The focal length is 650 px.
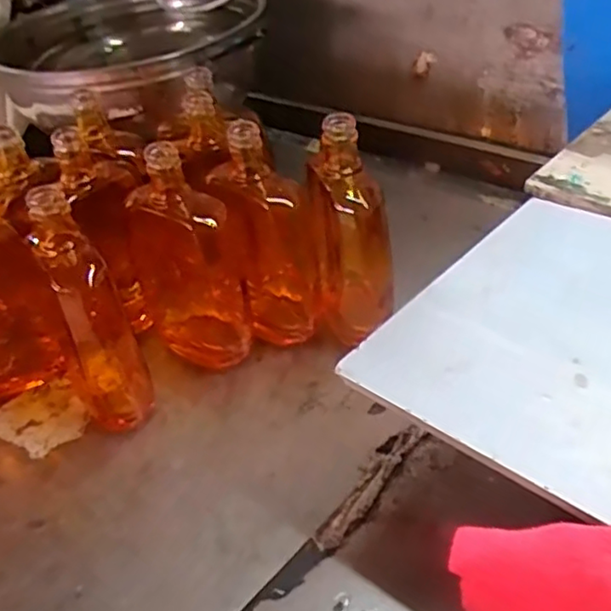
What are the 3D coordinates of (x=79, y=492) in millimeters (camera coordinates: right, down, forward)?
(-167, 138, 479)

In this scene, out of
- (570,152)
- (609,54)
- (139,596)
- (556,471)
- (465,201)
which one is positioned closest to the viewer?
(556,471)

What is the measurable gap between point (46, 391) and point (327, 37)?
1.759 ft

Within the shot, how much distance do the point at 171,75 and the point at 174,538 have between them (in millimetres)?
469

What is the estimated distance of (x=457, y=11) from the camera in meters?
0.700

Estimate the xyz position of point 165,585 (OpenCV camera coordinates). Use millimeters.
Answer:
(-89, 179, 413)

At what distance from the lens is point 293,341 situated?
57.3 cm

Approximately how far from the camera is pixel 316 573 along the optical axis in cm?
41.7

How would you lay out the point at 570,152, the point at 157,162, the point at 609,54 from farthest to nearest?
the point at 609,54
the point at 570,152
the point at 157,162

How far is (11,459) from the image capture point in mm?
509

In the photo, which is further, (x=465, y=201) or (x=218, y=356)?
(x=465, y=201)

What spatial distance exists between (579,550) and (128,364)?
35.7 cm

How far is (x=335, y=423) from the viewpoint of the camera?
0.514 meters

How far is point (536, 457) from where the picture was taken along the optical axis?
0.318 meters

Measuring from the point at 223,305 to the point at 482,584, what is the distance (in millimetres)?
326

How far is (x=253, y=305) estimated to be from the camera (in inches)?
22.08

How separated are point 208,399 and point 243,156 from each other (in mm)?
203

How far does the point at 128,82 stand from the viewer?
0.662 meters

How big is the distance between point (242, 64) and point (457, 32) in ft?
0.795

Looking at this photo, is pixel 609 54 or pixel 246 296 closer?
pixel 246 296

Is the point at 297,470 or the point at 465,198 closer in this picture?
the point at 297,470

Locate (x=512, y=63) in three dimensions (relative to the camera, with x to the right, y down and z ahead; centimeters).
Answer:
(22.3, -26.1, 69.8)

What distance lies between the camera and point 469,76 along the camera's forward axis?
74.6 centimetres
